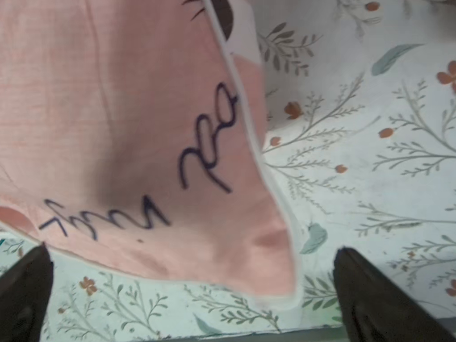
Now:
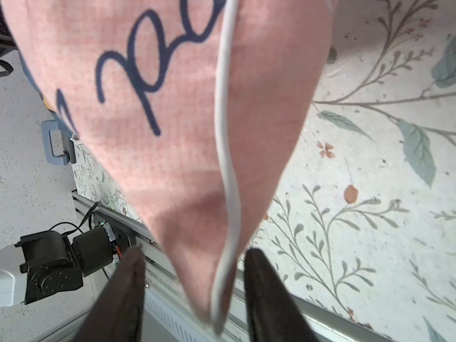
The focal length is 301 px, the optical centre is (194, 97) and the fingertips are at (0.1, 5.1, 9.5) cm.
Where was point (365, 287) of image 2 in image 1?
[164, 310]
